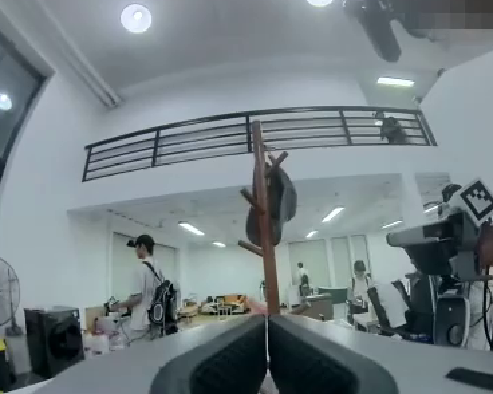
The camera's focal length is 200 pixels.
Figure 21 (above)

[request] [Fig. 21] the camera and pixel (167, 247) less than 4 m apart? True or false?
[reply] false
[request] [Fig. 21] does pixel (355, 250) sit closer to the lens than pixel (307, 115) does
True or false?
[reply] false
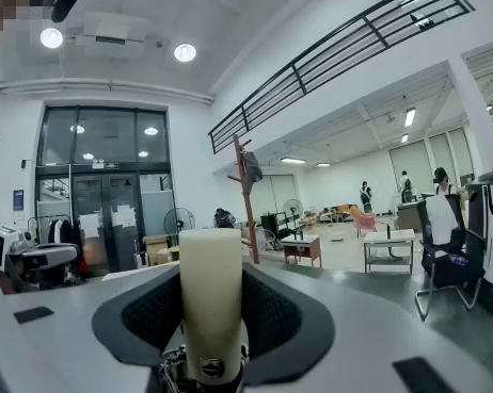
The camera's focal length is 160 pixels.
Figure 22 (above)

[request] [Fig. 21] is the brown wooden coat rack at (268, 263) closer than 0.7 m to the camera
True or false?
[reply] true
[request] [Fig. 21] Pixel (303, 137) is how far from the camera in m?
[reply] Pixel (303, 137) is at a depth of 2.88 m.
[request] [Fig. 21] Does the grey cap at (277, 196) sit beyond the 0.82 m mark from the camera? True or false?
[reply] false
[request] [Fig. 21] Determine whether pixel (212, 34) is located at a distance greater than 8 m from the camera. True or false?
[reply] false
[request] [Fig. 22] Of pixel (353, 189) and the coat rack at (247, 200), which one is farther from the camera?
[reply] Checking the coat rack at (247, 200) against pixel (353, 189), the farther from the camera turns out to be pixel (353, 189).
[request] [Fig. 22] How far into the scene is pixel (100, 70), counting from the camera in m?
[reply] The distance between the lens and pixel (100, 70) is 2.37 m.
